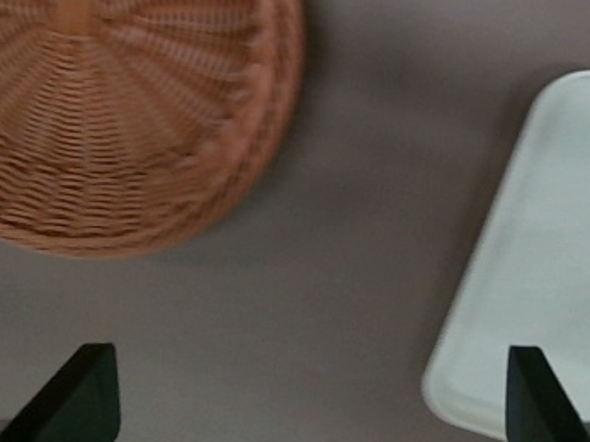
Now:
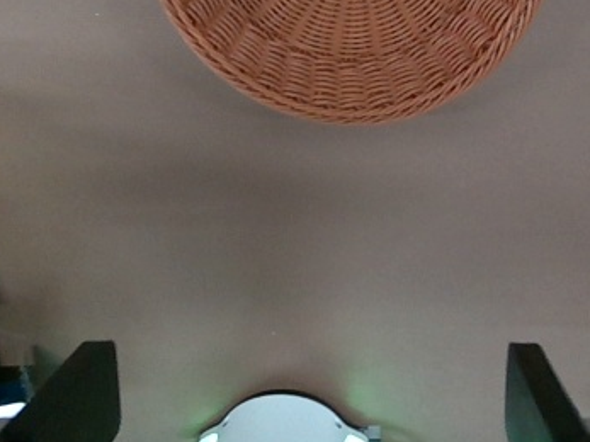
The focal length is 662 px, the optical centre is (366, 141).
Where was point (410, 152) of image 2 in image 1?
[110, 290]
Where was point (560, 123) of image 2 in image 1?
[289, 320]
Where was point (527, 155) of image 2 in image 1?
[245, 343]
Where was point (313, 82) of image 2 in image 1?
out of view
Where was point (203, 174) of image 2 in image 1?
out of view
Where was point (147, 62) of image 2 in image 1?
out of view
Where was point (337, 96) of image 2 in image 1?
[8, 202]
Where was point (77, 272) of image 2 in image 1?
out of view
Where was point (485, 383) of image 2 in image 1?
out of view
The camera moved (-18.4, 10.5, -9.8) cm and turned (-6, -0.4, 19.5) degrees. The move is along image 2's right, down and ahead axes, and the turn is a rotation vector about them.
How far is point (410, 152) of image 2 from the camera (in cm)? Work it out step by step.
In image 1: (110, 290)
Lens distortion: small
Corrected for the turn = (110, 290) rotated by (6, 0.4, -19.5) degrees = (172, 293)
Disparity in x = 172 − 410 = -238 px
Pixels from centre = 172 − 366 = -194 px
Depth = (focal length × move right − pixels from centre × move ahead) / disparity = (662 × (-18.4) − (-194) × (-9.8)) / (-238) = (-12180.8 − 1901.2) / (-238) = -14082 / (-238) = 59.2 cm
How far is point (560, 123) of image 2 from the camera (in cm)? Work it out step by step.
In image 1: (289, 320)
Lens distortion: small
Corrected for the turn = (289, 320) rotated by (6, 0.4, -19.5) degrees = (346, 263)
Disparity in x = 346 − 560 = -214 px
Pixels from centre = 346 − 366 = -20 px
Depth = (focal length × move right − pixels from centre × move ahead) / disparity = (662 × (-18.4) − (-20) × (-9.8)) / (-214) = (-12180.8 − 196) / (-214) = -12376.8 / (-214) = 57.8 cm
